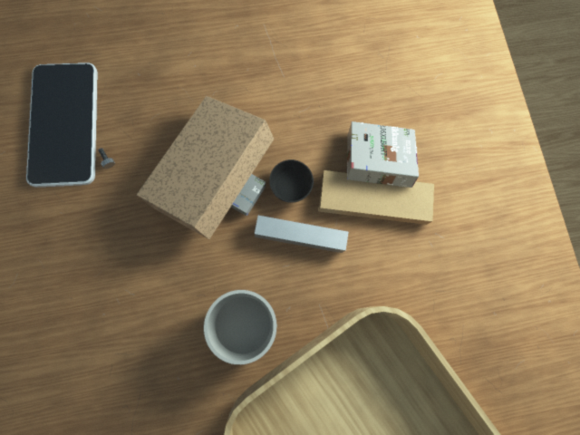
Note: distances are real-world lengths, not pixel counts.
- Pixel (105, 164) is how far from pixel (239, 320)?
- 24 cm.
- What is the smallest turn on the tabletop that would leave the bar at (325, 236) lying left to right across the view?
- 10°.
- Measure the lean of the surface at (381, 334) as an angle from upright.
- 90°.
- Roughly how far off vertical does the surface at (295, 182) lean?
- 90°.
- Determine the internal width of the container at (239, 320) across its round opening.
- 6 cm.
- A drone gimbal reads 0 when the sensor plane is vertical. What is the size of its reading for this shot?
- 77°.
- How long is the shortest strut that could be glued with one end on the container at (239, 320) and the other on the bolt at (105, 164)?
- 20 cm.
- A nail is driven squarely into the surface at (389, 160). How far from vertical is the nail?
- 18°.
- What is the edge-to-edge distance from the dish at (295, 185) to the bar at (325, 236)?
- 2 cm.
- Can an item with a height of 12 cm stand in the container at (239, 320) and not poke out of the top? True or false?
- False.
